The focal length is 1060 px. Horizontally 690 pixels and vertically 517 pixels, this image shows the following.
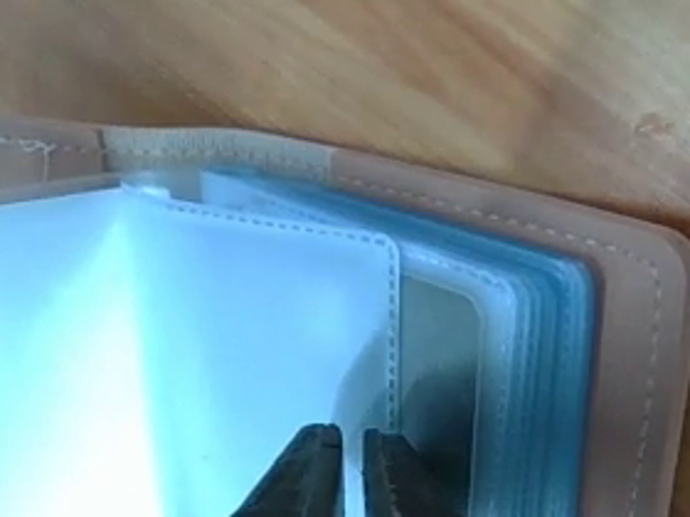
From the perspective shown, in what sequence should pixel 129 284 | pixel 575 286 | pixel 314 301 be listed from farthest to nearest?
pixel 129 284, pixel 314 301, pixel 575 286

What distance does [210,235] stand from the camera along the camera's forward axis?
0.163 m

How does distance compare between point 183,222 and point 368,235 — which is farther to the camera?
point 183,222

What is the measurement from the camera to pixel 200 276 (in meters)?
0.167

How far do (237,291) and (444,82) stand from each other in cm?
4.6

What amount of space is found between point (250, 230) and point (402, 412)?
36 mm

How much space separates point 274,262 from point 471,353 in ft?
0.118

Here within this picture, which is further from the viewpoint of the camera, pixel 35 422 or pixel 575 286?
pixel 35 422

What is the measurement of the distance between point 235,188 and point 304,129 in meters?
0.014

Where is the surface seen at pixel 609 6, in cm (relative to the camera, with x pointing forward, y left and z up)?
(12.2, -3.0, 2.9)

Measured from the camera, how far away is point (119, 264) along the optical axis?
0.571ft

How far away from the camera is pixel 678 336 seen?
4.80 inches

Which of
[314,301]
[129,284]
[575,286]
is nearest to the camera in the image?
[575,286]

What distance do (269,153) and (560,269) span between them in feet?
0.178

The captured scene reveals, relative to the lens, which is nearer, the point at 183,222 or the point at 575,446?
the point at 575,446

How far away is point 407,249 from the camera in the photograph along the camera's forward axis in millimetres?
139

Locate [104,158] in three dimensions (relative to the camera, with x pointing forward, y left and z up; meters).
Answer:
(0.195, 0.044, 0.018)

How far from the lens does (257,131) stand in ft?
0.545

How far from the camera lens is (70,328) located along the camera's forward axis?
0.582 ft

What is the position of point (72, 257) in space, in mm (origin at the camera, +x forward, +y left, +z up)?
(173, 44, 0)

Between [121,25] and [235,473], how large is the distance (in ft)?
0.259

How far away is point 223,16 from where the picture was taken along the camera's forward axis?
16.7cm

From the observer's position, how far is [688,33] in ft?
0.383
